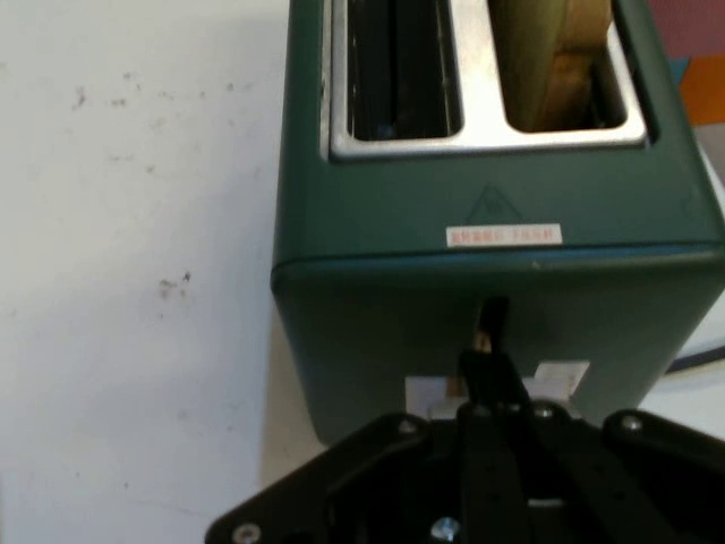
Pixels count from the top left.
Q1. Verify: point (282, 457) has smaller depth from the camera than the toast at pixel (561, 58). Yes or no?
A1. No.

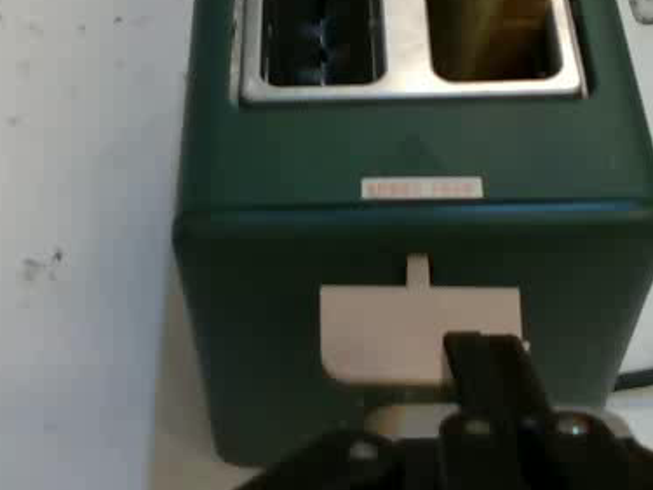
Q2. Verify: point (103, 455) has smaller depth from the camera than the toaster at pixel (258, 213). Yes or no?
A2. No.

